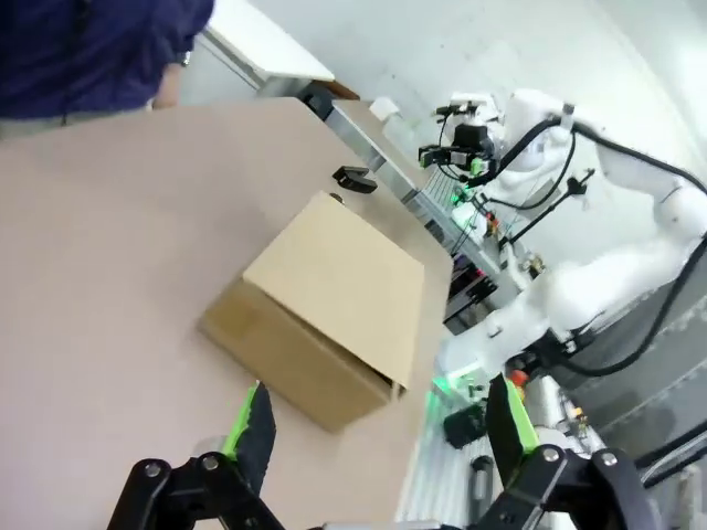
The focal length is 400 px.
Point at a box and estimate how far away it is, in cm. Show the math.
Pixel: (333, 321)
Opposite edges: (259, 254), (409, 378)
Size in the image = √((409 − 259)² + (378 − 254)²) = 195 px
Real size ≈ 18.2 cm
Depth = focal length × real size / size in the image = 400 × 18.2 / 195 = 37.3 cm
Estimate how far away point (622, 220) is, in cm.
296.8
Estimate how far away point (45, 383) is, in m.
0.229
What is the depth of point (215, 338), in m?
0.372
